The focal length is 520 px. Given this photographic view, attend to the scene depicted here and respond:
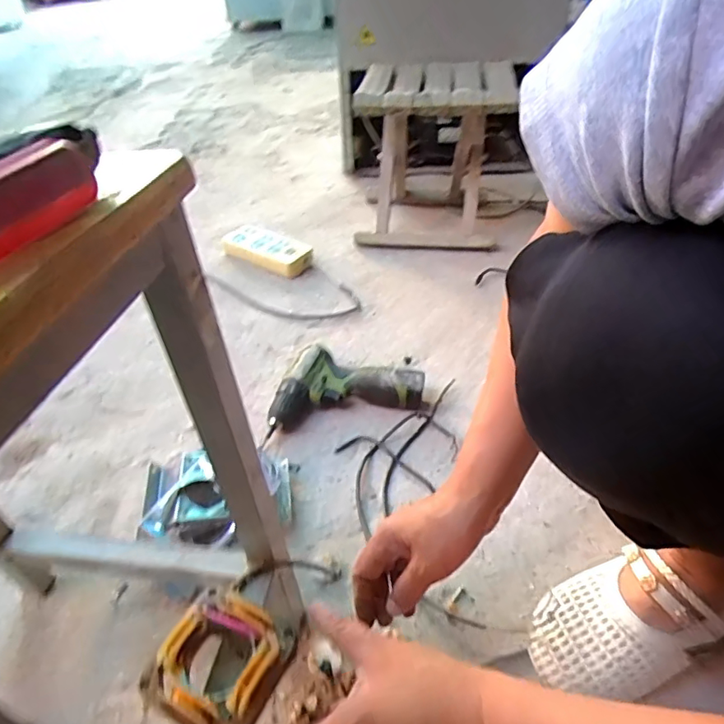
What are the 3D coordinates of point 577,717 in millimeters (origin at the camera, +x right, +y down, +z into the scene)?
(116, 190, 278)

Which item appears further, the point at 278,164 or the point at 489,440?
the point at 278,164

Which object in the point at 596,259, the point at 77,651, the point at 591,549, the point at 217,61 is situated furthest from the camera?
the point at 217,61

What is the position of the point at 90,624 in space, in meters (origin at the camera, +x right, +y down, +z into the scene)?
(-0.270, 0.261, 0.515)

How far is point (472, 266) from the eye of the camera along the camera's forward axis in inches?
39.30

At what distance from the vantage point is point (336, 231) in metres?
1.121

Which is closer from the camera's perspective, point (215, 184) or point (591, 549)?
point (591, 549)

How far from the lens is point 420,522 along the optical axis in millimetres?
393

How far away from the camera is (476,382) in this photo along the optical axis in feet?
2.515

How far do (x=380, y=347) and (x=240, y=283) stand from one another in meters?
0.308

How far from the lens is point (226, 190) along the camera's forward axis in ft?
4.243

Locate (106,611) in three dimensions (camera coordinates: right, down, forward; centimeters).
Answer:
(-26.0, 25.4, 52.8)

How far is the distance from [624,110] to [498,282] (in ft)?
2.630

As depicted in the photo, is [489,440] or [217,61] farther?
[217,61]

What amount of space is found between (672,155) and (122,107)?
1935 millimetres

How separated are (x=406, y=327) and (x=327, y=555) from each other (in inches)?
16.88

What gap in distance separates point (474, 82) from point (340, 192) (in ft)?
1.313

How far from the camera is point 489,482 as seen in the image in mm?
387

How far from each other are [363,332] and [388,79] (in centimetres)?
50.2

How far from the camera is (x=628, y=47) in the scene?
16.9 centimetres

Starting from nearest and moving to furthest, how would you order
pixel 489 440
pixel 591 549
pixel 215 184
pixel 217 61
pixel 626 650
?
pixel 489 440
pixel 626 650
pixel 591 549
pixel 215 184
pixel 217 61

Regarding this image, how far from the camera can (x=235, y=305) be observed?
0.925m

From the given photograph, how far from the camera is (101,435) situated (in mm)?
695
